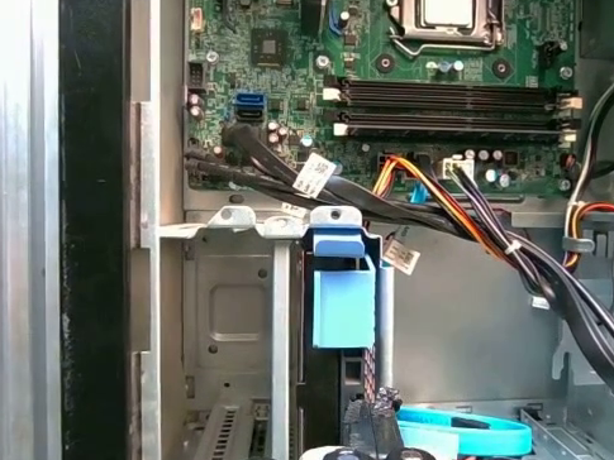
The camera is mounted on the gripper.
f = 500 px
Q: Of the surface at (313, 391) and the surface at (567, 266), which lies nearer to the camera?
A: It's the surface at (313, 391).
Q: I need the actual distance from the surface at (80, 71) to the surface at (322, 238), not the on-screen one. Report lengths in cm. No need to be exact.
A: approx 9 cm
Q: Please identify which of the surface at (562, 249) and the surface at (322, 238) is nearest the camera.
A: Closer: the surface at (322, 238)
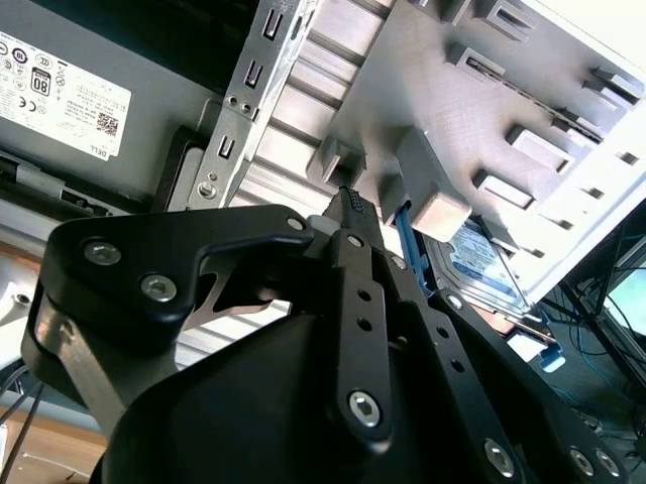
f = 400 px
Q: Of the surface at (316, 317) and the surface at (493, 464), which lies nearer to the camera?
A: It's the surface at (493, 464).
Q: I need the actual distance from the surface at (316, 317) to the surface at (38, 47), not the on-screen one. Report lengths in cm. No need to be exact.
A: approx 19 cm
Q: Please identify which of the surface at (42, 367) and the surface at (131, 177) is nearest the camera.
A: Closer: the surface at (42, 367)
